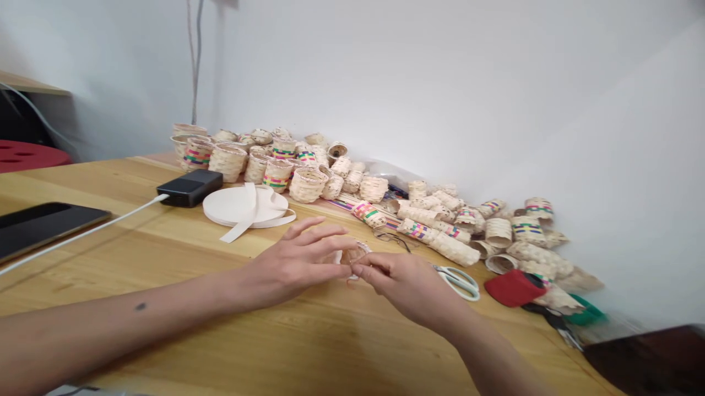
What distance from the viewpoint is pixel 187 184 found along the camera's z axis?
344mm

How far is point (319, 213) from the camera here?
1.531 ft

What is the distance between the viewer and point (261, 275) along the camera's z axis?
16.6cm

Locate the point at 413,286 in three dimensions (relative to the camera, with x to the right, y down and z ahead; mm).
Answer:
(59, 109, 163)

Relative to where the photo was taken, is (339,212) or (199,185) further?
(339,212)

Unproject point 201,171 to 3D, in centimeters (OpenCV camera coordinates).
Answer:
(-34.3, -8.3, 40.2)

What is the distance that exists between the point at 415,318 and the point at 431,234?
1.157 ft

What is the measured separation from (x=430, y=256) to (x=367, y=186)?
0.317 m

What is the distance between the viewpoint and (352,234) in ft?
1.401

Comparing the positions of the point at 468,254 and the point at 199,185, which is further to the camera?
the point at 468,254

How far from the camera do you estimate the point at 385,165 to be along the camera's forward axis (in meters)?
0.719

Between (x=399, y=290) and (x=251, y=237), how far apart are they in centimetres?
27.6

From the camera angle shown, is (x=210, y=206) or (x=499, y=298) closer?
(x=210, y=206)

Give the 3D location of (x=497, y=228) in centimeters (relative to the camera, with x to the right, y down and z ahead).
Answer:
(42.7, 11.6, 50.7)

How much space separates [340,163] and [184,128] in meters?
0.449

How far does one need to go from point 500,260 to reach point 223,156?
2.865 feet

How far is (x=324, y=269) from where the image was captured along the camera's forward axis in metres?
0.174

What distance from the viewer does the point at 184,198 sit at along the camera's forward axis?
1.070ft

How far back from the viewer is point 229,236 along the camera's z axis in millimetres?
308

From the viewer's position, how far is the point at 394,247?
0.442 meters

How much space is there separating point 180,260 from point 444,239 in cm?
52.8
